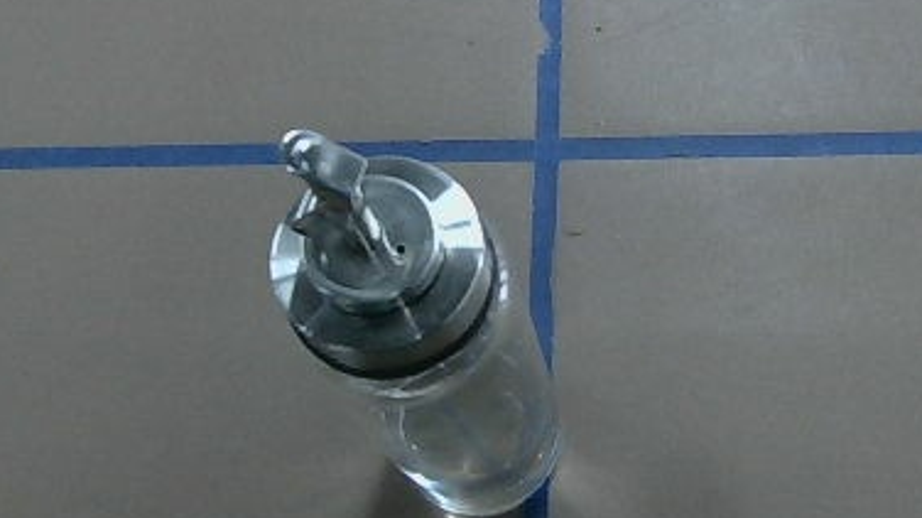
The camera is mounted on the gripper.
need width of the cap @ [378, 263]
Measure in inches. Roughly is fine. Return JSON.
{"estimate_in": 2}
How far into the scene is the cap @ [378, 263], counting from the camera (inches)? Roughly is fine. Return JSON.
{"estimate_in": 10}
